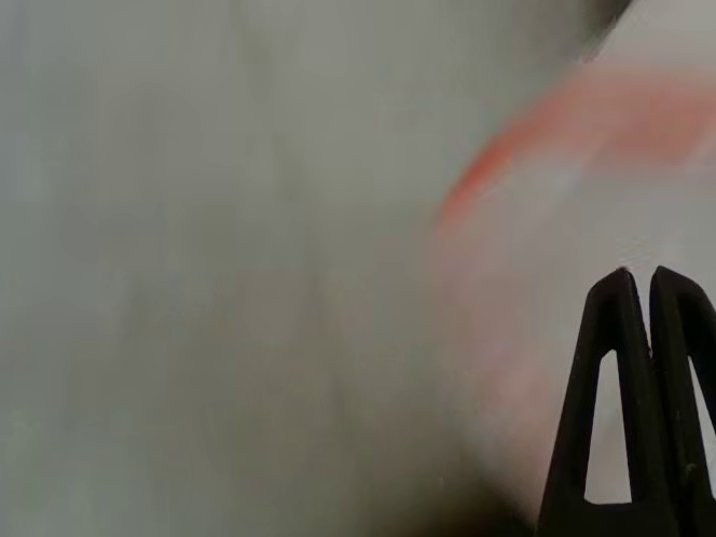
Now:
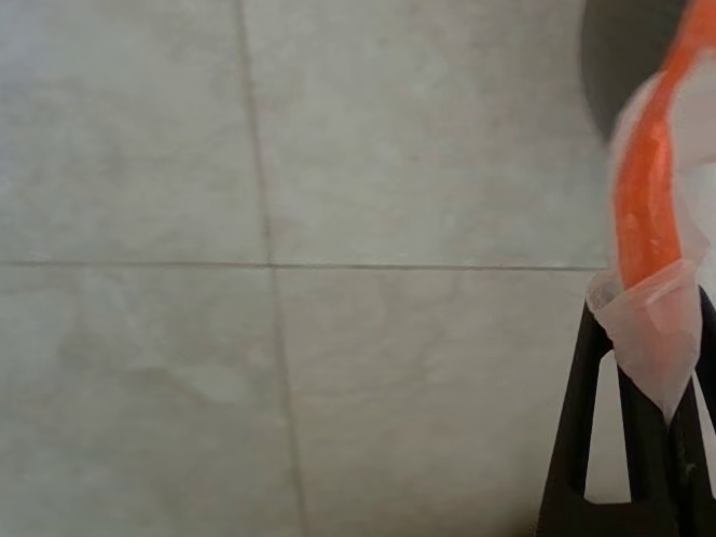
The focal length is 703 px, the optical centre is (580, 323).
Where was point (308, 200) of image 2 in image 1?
[323, 150]
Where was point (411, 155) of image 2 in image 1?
[411, 98]
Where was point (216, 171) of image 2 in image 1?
[237, 133]
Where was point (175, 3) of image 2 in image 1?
out of view
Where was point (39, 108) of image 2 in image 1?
[77, 91]
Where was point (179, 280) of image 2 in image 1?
[219, 239]
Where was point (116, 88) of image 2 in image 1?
[141, 65]
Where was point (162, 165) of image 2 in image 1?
[189, 132]
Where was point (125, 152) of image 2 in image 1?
[156, 124]
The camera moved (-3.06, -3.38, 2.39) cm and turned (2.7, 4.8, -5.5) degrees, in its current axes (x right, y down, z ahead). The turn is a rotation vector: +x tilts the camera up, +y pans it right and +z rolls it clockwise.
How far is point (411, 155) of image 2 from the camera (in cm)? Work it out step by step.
Match in image 1: (411, 98)
Lens distortion: small
With the camera's turn undone = (411, 98) rotated by (-2.7, -4.8, 5.5) degrees = (372, 111)
Parallax in y = 111 - 155 = -44 px
Pixels from centre = 111 - 323 = -212 px
Depth = (focal length * move down - pixels from centre * move ahead) / parallax = (703 * (-3.38) - (-212) * 2.39) / (-44) = (-2376.14 - (-506.68)) / (-44) = -1869.46 / (-44) = 42.5 cm
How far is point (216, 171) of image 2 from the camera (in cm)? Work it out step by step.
Match in image 1: (237, 133)
Lens distortion: small
With the camera's turn undone = (237, 133) rotated by (-2.7, -4.8, 5.5) degrees = (185, 125)
Parallax in y = 125 - 171 = -46 px
Pixels from centre = 125 - 323 = -198 px
Depth = (focal length * move down - pixels from centre * move ahead) / parallax = (703 * (-3.38) - (-198) * 2.39) / (-46) = (-2376.14 - (-473.22)) / (-46) = -1902.92 / (-46) = 41.4 cm
